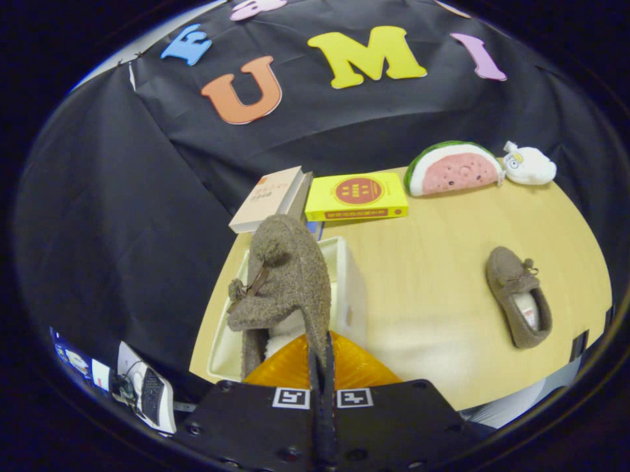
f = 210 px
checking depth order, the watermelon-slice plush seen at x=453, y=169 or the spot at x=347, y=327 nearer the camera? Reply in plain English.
The nearer one is the spot at x=347, y=327.
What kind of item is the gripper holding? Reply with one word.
Shoe
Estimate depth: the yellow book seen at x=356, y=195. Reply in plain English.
About 21.5 inches.
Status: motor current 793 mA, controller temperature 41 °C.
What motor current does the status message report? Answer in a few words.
793 mA
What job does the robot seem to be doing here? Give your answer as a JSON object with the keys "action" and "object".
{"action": "moving", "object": "brown shoe"}
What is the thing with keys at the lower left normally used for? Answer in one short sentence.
It is normally used for typing on a computer.
